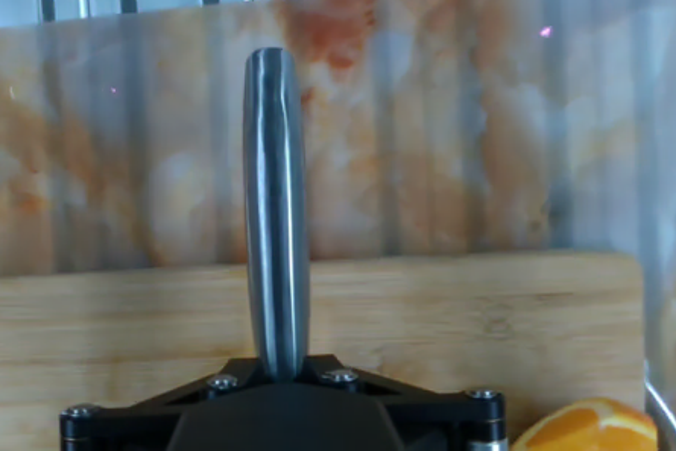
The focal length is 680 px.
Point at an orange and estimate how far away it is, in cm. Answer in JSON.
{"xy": [594, 425], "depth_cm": 27.6}
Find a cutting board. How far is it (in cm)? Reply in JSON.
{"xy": [517, 324], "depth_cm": 31.5}
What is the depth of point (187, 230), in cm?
33.6
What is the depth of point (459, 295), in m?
0.32
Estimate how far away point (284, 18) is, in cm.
33.1
